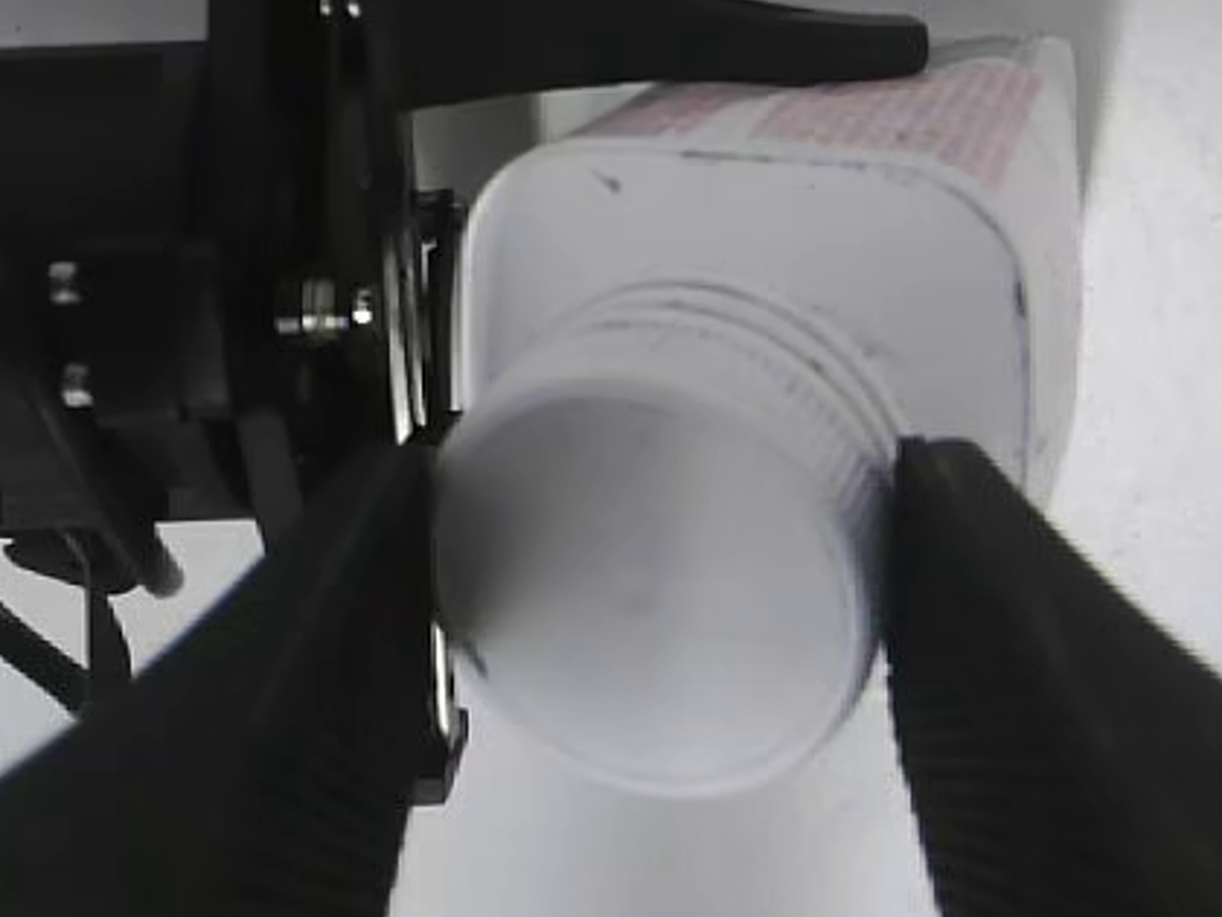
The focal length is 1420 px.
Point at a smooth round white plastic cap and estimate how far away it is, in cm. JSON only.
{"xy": [653, 601], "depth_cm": 11.8}
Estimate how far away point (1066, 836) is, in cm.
7.5
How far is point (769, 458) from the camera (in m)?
0.112
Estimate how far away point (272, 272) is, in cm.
17.5
